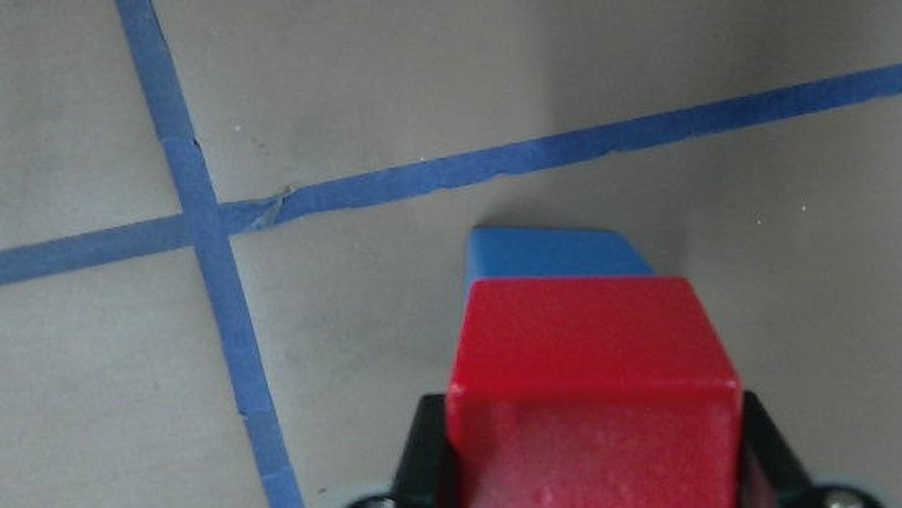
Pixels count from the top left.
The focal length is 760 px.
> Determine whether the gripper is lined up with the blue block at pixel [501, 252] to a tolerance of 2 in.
Yes
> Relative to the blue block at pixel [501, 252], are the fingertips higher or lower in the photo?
Lower
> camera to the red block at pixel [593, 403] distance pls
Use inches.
5.3
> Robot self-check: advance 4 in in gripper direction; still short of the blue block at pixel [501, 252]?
No
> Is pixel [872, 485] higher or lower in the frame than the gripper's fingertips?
Lower
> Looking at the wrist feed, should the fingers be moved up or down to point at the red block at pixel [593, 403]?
up
